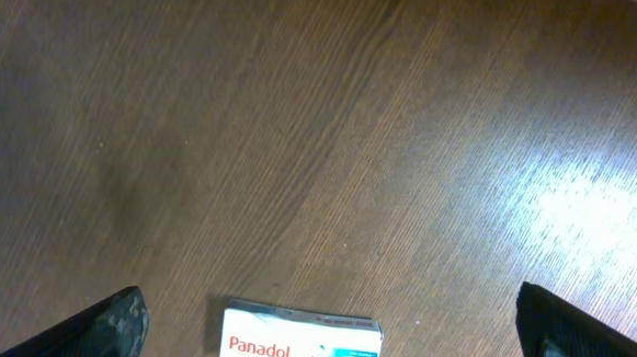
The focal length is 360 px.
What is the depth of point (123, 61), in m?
0.290
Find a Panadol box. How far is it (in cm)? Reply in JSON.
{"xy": [281, 342], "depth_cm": 26.7}
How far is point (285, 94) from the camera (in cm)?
28.6
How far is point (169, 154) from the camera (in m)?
0.294
